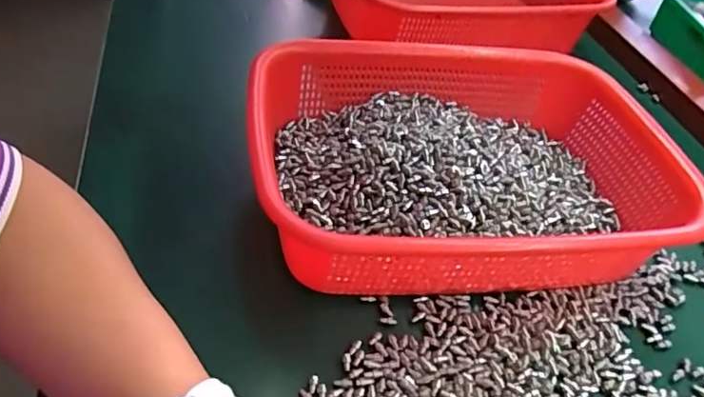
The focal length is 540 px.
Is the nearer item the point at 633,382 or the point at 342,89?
the point at 633,382

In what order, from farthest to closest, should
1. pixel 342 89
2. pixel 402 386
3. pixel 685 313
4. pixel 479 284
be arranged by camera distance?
pixel 342 89 → pixel 685 313 → pixel 479 284 → pixel 402 386

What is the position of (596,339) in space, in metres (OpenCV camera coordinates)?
(0.148, 0.085, 0.334)

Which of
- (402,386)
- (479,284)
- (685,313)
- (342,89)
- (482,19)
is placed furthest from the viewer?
(482,19)

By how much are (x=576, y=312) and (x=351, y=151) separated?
0.18 m

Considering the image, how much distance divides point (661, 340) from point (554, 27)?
1.061 ft

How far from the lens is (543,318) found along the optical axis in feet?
1.11

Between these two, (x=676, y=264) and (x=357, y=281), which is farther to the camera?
(x=676, y=264)

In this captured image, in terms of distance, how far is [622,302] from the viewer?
364 millimetres

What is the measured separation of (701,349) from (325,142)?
11.14 inches

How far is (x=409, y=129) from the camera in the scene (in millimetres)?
387

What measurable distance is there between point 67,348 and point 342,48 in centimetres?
28.2

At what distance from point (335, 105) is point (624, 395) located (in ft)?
0.93

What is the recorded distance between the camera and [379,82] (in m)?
0.44

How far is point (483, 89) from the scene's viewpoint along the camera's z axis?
459mm

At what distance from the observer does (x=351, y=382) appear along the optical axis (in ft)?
0.96

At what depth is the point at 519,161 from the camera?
428 mm

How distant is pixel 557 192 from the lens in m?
0.42

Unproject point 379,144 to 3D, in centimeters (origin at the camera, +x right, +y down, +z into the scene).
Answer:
(1.9, -3.8, 38.1)

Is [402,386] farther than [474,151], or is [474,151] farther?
[474,151]

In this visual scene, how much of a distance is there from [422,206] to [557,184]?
13.5cm

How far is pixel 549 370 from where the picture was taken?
0.31 metres

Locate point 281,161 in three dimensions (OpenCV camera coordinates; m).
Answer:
(-0.052, -0.027, 0.396)
